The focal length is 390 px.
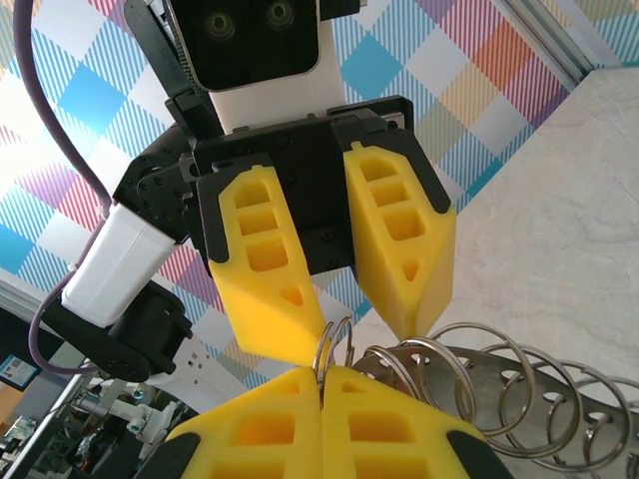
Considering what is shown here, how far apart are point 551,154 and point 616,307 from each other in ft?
1.035

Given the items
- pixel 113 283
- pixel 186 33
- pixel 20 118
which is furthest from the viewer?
pixel 20 118

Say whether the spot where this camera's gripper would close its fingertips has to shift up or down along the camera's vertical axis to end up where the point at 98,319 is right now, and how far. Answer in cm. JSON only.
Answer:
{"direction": "down", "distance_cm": 4.3}

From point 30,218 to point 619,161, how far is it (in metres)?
0.976

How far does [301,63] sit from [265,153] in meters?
0.034

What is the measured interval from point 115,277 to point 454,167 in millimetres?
654

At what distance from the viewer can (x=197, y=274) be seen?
0.804 metres

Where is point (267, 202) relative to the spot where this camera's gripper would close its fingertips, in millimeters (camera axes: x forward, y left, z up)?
(37, 17, 48)

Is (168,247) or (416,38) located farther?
(416,38)

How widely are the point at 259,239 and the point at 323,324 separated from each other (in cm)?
3.2

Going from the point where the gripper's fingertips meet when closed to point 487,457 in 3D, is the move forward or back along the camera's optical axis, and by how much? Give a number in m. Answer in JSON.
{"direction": "back", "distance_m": 0.037}

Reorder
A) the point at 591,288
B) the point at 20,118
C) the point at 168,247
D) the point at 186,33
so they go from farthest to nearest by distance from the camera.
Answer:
the point at 20,118
the point at 591,288
the point at 168,247
the point at 186,33

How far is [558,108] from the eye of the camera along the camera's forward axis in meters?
0.684

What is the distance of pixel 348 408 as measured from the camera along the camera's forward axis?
7.1 cm

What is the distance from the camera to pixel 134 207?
27.9cm

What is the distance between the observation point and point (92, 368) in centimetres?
44.5

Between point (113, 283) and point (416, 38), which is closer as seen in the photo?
point (113, 283)

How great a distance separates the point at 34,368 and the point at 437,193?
1.088 m

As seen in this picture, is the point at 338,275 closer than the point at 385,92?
No

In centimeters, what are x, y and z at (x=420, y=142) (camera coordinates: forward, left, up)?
(75.5, -20.4, 19.0)

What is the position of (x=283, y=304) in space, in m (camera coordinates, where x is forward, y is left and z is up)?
(0.100, 0.008, -0.016)

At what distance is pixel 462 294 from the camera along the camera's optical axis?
60.0 cm

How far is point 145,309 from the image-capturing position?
0.425 m

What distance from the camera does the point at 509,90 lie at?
73.4 cm

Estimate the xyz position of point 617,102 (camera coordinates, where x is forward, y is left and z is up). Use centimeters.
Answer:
(57.6, -44.9, 20.6)

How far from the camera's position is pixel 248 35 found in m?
0.128

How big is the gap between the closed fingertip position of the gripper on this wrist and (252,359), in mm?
846
